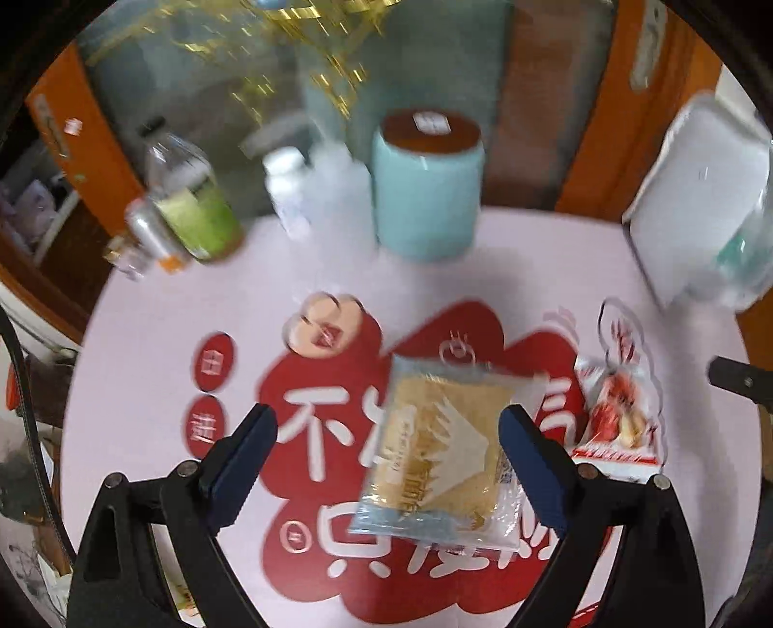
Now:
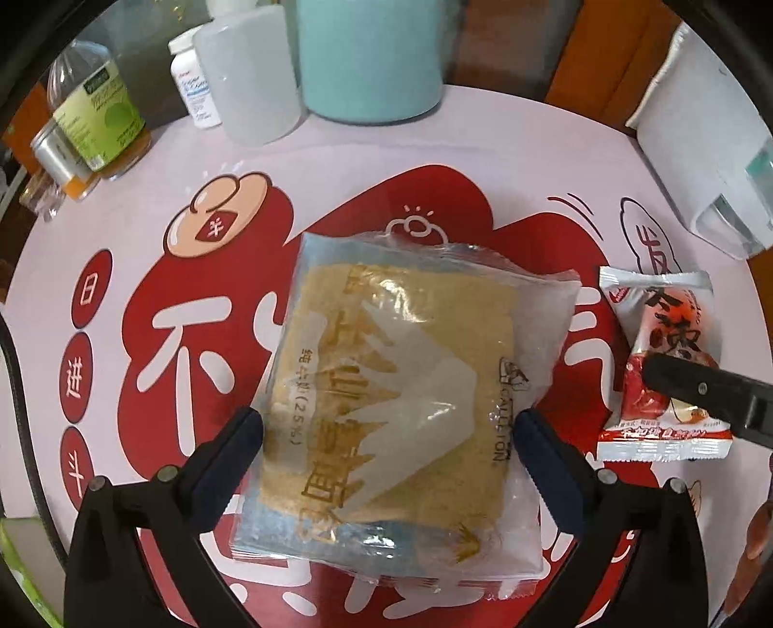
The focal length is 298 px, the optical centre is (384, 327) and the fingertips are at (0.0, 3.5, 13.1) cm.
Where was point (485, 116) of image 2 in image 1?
[506, 243]
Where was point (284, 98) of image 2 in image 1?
[367, 238]
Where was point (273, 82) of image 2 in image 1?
[360, 228]
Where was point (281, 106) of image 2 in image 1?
[365, 244]
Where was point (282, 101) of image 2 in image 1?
[366, 241]
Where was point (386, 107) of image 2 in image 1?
[439, 250]
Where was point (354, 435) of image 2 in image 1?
[428, 466]
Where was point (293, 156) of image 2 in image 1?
[376, 286]
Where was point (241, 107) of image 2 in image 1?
[336, 243]
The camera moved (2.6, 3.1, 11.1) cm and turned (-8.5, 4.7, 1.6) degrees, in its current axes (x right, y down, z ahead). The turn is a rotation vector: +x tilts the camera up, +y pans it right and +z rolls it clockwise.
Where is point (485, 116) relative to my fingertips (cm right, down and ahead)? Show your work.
Match in image 1: (506, 243)
Lens distortion: too large to triangulate
Depth by eye ~ 19.2 cm
Right of the camera ~ 8.4 cm
Down from the camera ~ -17.6 cm
Offset = (right, down, depth) - fingertips = (8.4, -17.6, 19.2) - (0.0, 3.5, 13.1) = (8.4, -21.1, 6.1) cm
Between the fingers? no
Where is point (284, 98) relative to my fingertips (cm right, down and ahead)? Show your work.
Match in image 1: (367, 238)
Lens distortion: too large to triangulate
Depth by eye ~ 15.6 cm
Right of the camera ~ -7.1 cm
Down from the camera ~ -16.2 cm
Offset = (right, down, depth) - fingertips = (-7.1, -16.2, 15.6) - (0.0, 3.5, 13.1) = (-7.1, -19.7, 2.5) cm
Between the fingers? no
